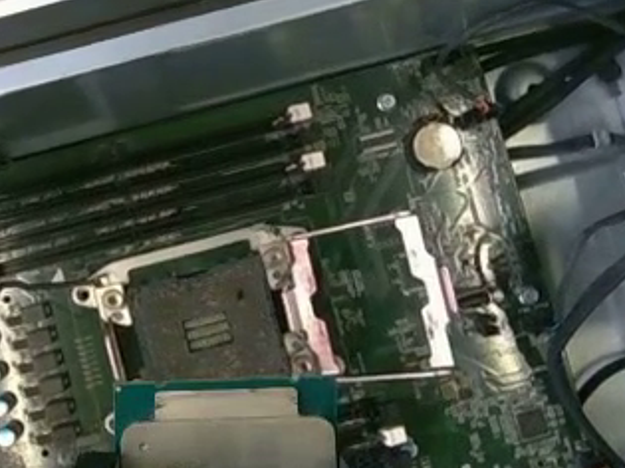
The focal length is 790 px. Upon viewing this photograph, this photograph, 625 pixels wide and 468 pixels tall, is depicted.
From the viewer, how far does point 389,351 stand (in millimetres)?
343

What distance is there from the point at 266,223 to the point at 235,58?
93mm

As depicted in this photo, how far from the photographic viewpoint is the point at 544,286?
35.2cm

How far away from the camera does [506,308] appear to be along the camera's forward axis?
0.351 m

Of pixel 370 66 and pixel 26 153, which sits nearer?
pixel 26 153

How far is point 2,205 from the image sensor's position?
0.318 m

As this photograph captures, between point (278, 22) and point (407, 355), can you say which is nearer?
point (278, 22)

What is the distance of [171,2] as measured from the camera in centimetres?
18.4

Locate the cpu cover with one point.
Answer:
(375,290)

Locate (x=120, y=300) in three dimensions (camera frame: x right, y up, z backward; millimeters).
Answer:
(-80, -28, -322)

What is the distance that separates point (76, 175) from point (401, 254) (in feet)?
0.466

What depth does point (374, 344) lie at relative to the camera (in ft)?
1.124

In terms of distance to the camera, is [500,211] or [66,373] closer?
[66,373]

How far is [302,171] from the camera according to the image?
328mm

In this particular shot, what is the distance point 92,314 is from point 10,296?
3.5cm

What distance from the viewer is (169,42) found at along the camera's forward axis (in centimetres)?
18.5

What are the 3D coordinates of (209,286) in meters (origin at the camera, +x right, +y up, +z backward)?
(-0.043, -0.022, -0.330)

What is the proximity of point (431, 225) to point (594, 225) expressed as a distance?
76 millimetres
